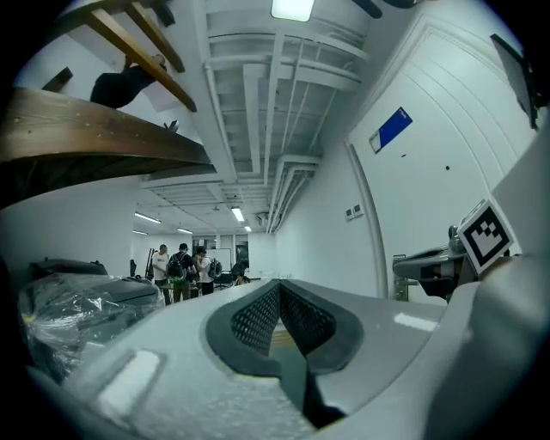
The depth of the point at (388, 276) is 0.52 meters.
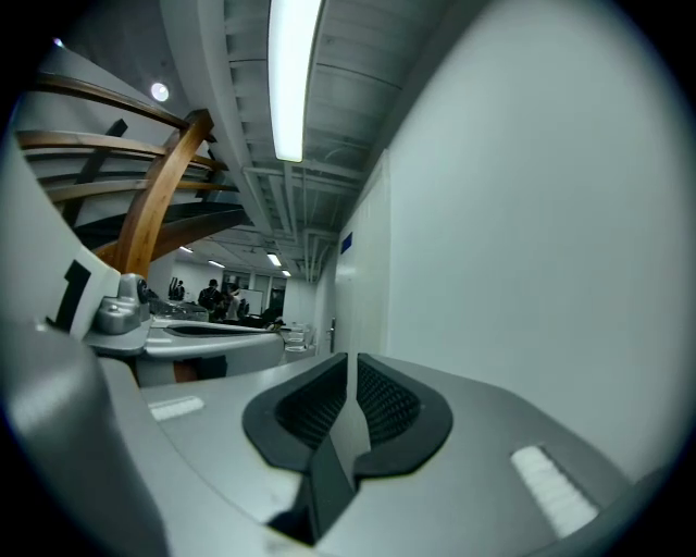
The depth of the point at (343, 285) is 1.24 meters.
